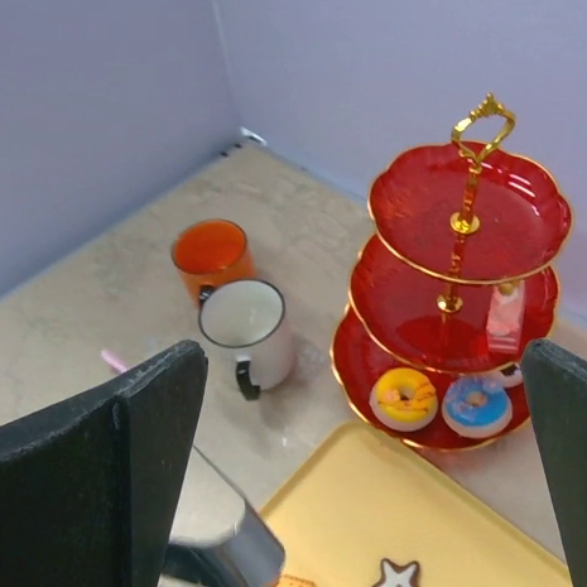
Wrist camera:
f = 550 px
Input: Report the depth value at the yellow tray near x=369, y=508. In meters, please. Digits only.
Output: 0.522
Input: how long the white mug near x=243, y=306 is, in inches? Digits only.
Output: 4.8
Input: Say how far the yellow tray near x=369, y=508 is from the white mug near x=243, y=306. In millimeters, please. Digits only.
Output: 241
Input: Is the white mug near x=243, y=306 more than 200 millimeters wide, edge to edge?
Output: no
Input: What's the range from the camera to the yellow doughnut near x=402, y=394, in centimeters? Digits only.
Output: 56.4
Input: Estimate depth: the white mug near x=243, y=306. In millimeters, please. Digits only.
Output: 583
